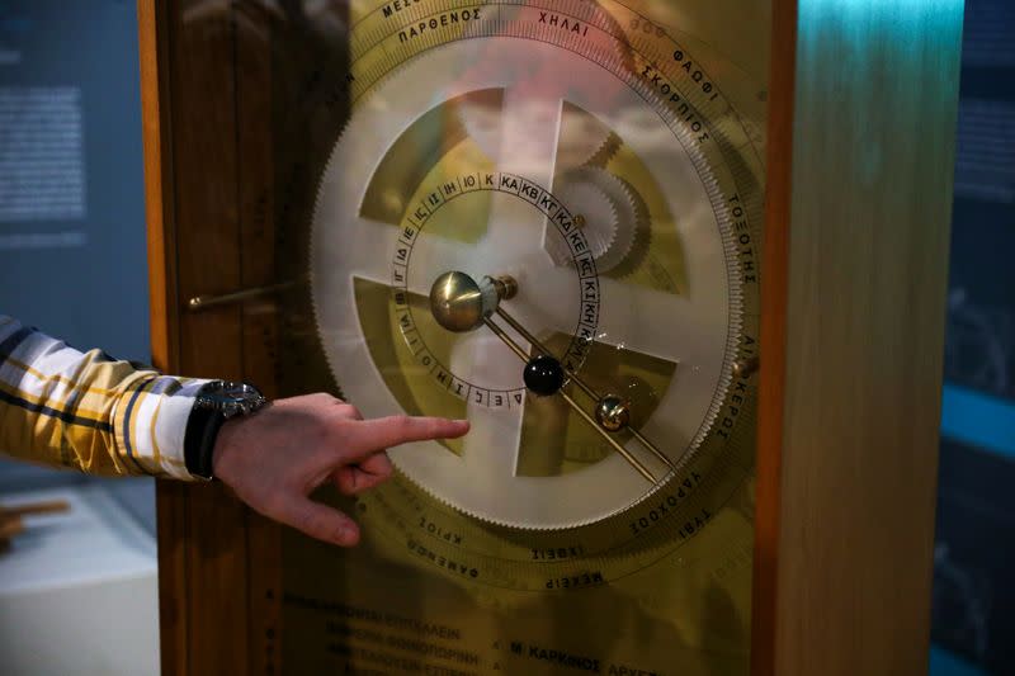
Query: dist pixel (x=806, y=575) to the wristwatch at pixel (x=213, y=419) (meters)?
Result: About 0.406 m.
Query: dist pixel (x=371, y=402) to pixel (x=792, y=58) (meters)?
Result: About 0.493 m.
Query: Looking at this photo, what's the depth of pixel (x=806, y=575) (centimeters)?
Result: The camera is 124.8 cm from pixel (x=806, y=575).
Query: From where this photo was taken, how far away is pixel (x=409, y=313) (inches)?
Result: It's roughly 58.1 in from the lens.
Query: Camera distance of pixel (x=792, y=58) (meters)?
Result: Depth: 1.157 m.
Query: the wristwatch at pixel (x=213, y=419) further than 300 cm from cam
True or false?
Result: False
